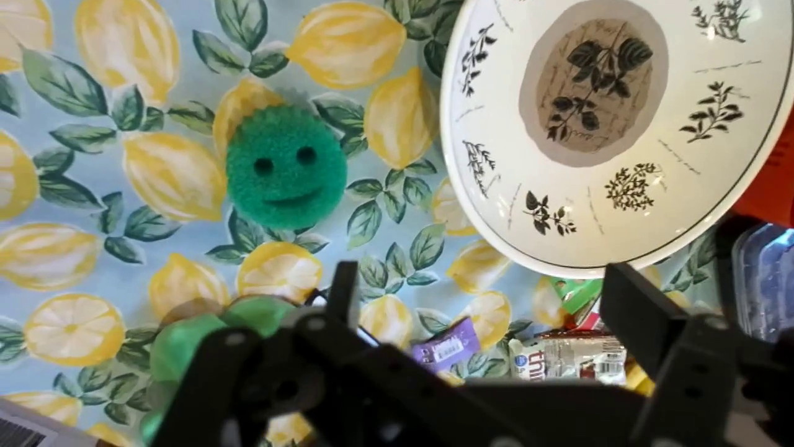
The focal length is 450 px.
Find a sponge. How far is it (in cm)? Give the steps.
Location: (286, 167)
Endpoints: (228, 139), (341, 196)
Size in pixels = √((341 − 228)² + (196 − 139)²) = 127 px
Real size ≈ 9.6 cm
Distance from the camera = focal length × real size ÷ size in pixels = 450 × 9.6 ÷ 127 = 34.0 cm
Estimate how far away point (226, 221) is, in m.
0.401
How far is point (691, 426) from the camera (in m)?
0.073
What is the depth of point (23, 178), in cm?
35.2
